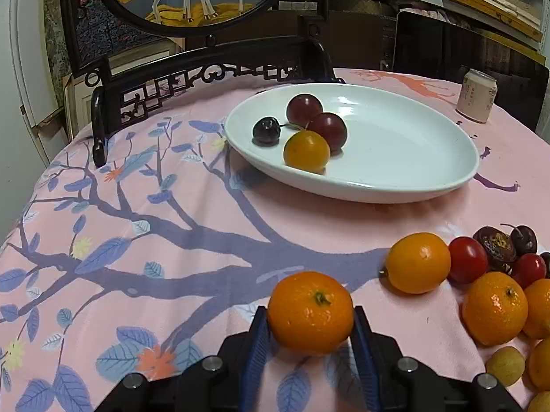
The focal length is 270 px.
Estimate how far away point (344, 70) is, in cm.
49.6
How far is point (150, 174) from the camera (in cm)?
23.5
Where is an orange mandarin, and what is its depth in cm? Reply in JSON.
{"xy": [311, 312], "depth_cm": 10.2}
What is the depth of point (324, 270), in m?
0.167
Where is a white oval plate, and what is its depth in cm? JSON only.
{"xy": [397, 158], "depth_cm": 25.1}
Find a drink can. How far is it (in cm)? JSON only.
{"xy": [478, 95], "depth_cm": 35.0}
